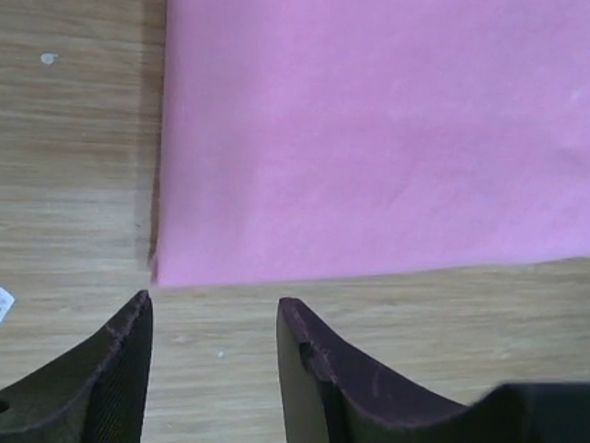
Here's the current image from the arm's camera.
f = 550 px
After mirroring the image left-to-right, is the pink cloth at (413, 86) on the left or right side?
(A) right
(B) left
(B)
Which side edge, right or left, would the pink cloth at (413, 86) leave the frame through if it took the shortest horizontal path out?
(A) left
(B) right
(B)
